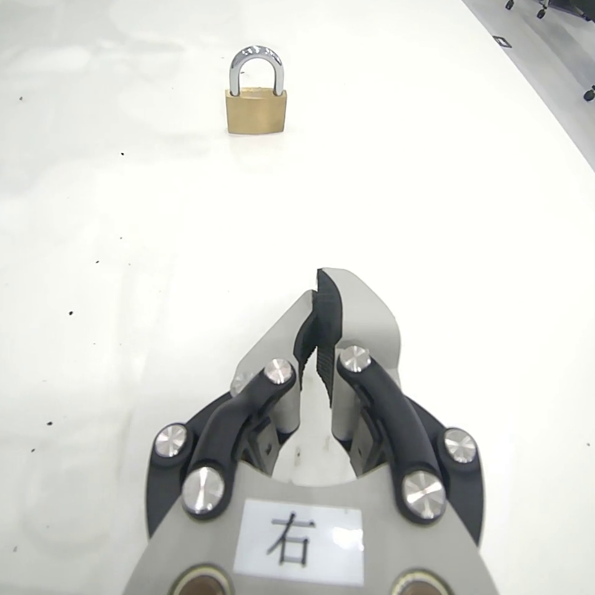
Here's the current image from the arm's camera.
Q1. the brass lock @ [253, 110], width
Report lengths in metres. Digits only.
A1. 0.041

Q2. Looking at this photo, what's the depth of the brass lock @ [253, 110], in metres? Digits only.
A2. 0.219

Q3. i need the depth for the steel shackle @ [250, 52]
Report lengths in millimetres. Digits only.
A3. 188

